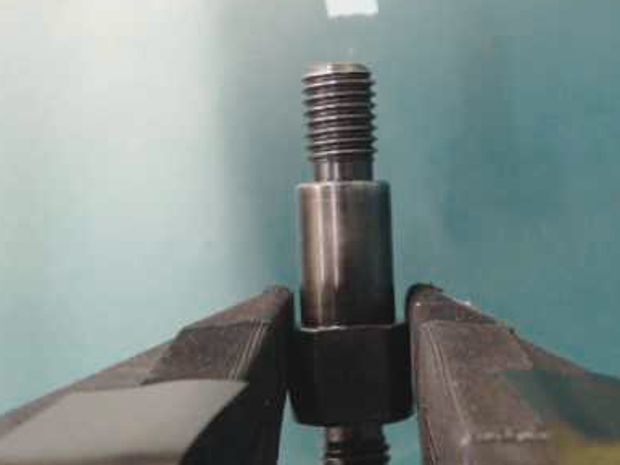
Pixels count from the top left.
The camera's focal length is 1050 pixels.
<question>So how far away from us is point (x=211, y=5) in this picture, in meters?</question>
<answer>0.216</answer>
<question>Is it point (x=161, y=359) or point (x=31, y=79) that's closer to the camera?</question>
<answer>point (x=161, y=359)</answer>
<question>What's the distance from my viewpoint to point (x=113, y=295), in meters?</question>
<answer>0.216</answer>
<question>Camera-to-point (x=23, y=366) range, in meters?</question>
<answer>0.214</answer>
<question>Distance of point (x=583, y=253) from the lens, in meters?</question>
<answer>0.201</answer>
